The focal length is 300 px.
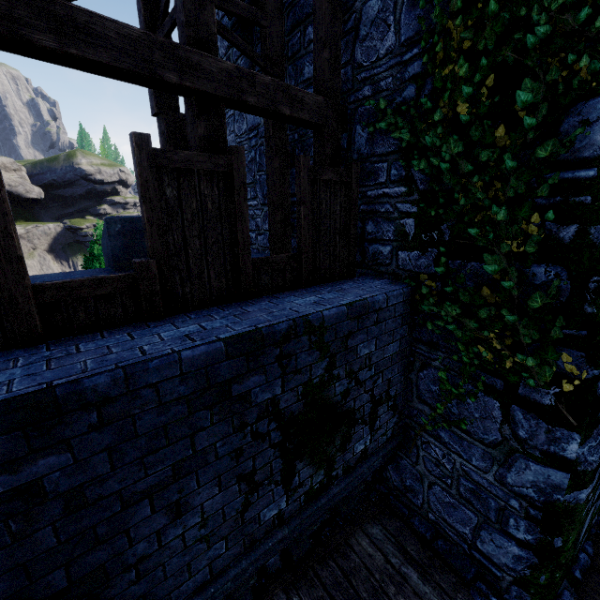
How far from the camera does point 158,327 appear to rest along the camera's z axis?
2.81 metres

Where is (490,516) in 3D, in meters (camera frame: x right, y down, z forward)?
(2.52, 2.86, 3.97)

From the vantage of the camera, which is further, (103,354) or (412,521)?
(412,521)

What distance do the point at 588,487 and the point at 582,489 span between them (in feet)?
0.38

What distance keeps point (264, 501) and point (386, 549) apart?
9.01 feet

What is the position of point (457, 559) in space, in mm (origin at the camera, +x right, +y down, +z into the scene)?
(2318, 3804, 4402)

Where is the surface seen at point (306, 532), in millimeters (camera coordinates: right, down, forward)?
(83, 3142, 4062)

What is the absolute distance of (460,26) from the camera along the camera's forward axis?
318cm

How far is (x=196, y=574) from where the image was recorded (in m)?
2.83

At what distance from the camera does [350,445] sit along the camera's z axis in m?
4.06

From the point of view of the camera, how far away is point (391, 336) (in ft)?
13.6

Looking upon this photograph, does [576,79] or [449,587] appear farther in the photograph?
[449,587]

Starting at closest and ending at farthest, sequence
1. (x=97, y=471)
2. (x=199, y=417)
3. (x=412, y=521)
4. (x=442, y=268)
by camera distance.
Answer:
1. (x=97, y=471)
2. (x=199, y=417)
3. (x=442, y=268)
4. (x=412, y=521)

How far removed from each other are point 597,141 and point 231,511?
15.6ft

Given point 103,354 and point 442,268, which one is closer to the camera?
point 103,354

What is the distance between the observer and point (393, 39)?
3988mm

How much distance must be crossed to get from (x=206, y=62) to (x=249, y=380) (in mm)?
3341

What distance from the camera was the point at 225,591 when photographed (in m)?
3.23

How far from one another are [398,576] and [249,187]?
8430 mm

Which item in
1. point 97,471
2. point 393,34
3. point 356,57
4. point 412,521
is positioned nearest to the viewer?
point 97,471

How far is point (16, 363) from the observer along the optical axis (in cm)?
216

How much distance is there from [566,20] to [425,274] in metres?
2.65

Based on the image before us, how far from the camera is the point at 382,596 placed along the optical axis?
13.2 feet
